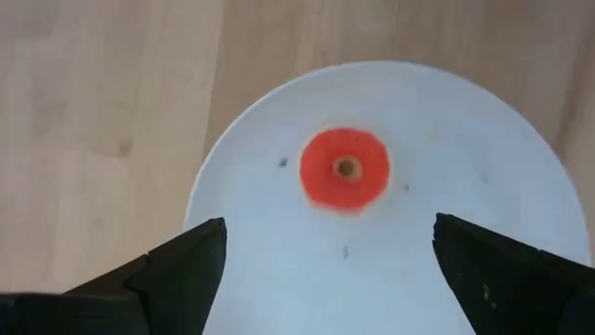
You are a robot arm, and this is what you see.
**Question:** Which horizontal and vertical shift centers the end effector on the red donut at (346, 167)? In centimetres, please.
**Answer:** Right: 1.4 cm, then up: 0.3 cm.

**Question:** Which horizontal and vertical shift centers the end effector on the white plate at (278, 261)? In centimetres, please.
**Answer:** Left: 2.3 cm, then down: 5.6 cm.

